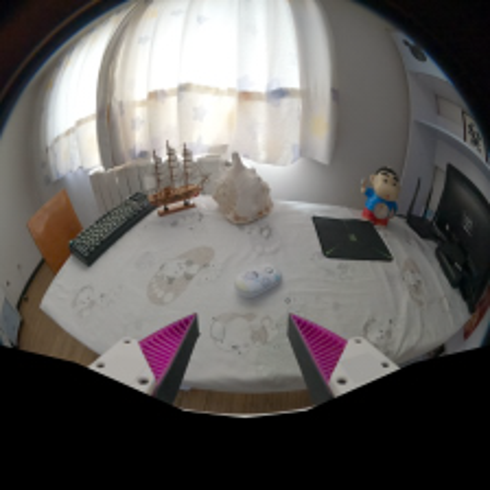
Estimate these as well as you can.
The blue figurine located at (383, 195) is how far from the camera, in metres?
0.508

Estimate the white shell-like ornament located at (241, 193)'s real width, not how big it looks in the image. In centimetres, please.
17.5

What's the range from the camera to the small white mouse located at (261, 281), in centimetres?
36.8

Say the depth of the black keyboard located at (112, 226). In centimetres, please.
46.4

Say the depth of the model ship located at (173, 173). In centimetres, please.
52.7

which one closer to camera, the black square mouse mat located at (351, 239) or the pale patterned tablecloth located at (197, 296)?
pale patterned tablecloth

